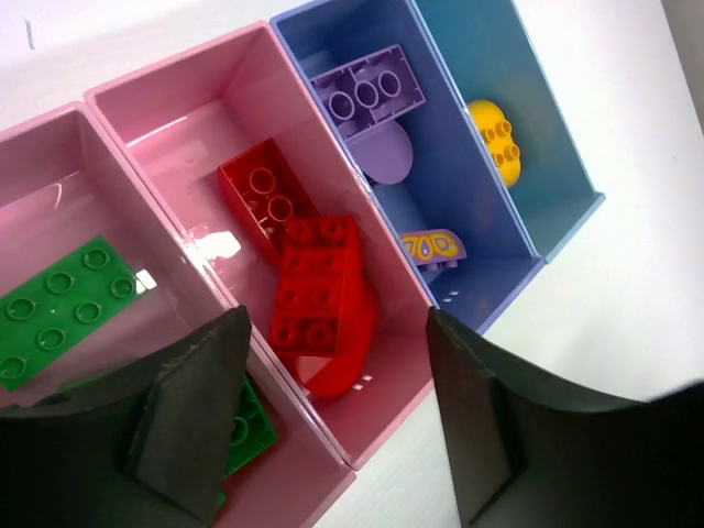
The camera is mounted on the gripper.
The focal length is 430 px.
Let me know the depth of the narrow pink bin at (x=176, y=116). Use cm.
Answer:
20.7 centimetres
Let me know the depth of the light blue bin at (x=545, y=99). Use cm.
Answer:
25.6 centimetres
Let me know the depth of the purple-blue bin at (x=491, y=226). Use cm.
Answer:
24.4 centimetres
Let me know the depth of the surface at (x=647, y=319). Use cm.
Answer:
42.2 centimetres
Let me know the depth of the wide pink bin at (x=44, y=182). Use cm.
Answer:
17.6 centimetres
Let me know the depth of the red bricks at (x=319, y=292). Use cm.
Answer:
18.6 centimetres
